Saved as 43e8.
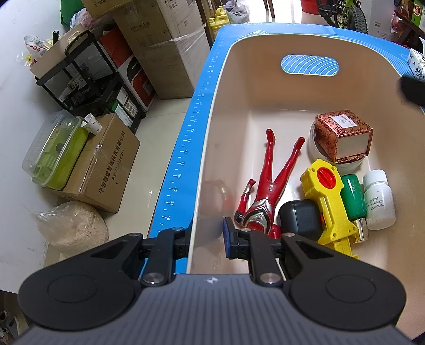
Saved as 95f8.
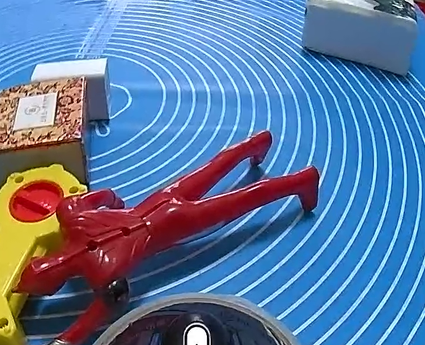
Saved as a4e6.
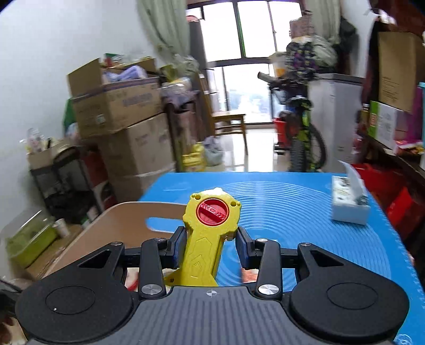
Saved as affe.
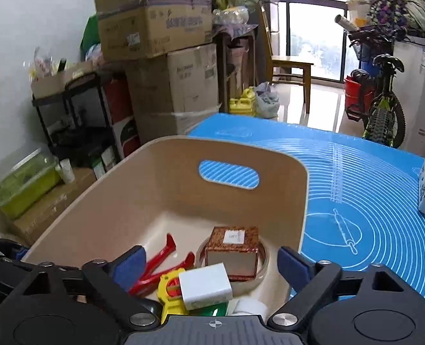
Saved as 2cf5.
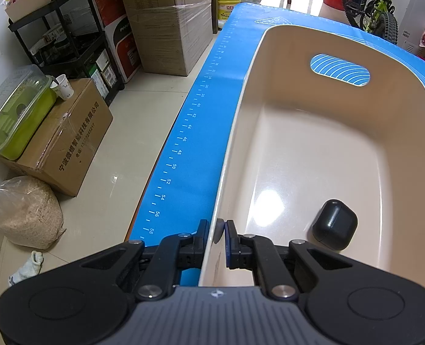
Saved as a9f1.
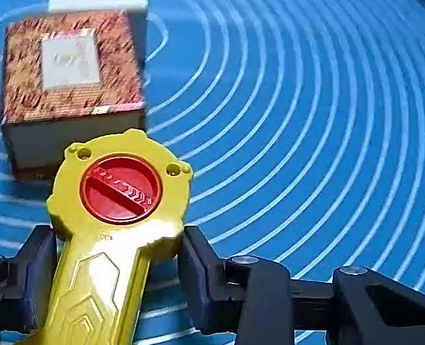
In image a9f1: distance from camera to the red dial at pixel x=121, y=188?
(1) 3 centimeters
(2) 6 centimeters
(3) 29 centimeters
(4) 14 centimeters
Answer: 4
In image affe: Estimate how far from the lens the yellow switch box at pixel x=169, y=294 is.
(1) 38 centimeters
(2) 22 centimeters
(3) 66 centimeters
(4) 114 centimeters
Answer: 2
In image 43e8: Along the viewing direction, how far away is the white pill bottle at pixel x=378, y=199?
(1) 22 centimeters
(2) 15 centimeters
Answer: 2
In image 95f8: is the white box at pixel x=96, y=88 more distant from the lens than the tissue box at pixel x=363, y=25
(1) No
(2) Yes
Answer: 1
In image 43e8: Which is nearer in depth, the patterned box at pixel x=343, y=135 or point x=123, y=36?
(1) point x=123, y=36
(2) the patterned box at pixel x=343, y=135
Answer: 2
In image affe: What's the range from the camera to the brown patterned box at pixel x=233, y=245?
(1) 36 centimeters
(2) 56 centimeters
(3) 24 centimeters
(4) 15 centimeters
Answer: 3
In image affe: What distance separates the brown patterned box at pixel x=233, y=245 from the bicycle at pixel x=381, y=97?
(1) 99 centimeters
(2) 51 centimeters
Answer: 1
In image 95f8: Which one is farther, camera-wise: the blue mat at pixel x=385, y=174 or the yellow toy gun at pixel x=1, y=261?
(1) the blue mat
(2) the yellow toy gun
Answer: 1
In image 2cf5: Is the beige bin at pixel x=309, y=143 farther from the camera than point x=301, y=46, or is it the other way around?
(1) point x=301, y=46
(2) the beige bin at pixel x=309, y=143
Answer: 2
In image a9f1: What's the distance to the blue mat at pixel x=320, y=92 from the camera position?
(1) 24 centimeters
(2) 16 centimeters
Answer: 1
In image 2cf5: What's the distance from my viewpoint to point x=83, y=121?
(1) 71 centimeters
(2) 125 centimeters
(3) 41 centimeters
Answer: 1
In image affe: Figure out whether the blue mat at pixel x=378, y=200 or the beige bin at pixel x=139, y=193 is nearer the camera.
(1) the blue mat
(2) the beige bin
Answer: 2
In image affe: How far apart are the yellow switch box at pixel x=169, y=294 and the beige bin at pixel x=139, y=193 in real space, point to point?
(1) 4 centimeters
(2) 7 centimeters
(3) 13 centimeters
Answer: 3
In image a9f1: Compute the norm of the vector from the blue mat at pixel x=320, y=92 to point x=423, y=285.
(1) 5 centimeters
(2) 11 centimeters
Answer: 2
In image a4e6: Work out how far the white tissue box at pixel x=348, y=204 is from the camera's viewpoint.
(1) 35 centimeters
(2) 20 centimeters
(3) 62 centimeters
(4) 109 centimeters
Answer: 1
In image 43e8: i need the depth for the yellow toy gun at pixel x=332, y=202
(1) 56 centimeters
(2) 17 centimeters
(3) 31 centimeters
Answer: 2
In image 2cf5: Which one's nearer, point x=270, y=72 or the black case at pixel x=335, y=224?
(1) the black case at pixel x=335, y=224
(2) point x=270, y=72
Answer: 1
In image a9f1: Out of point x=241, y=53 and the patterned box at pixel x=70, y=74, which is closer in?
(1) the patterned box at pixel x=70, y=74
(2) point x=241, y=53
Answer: 1
